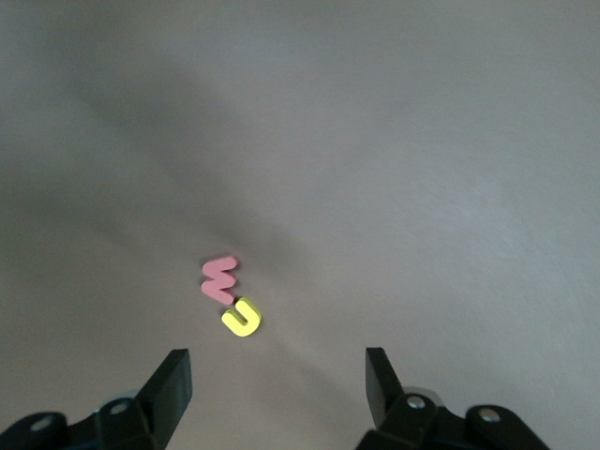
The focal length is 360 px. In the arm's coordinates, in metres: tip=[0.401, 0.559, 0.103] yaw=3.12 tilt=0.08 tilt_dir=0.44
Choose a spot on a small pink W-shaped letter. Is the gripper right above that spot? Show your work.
Small pink W-shaped letter: pixel (219, 280)
Where the gripper would land: (296, 285)
Error right in the picture ≈ -0.055 m
Error up in the picture ≈ 0.005 m
Picture right, in the arm's axes = (cos(yaw), sin(yaw)) = (cos(3.12), sin(3.12)) = (-1.000, 0.022)
Picture up, in the arm's axes = (-sin(yaw), cos(yaw)) = (-0.022, -1.000)
Move = error right × picture right + error up × picture up = -0.055 × (-1.000, 0.022) + 0.005 × (-0.022, -1.000) = (0.055, -0.006) m
New position = tip + move = (0.401, 0.559) + (0.055, -0.006) = (0.456, 0.553) m
Length of the move = √(0.055² + (-0.006)²) = 0.055 m
Lined up (within 0.02 m)? 0.055 ≥ 0.02, so no
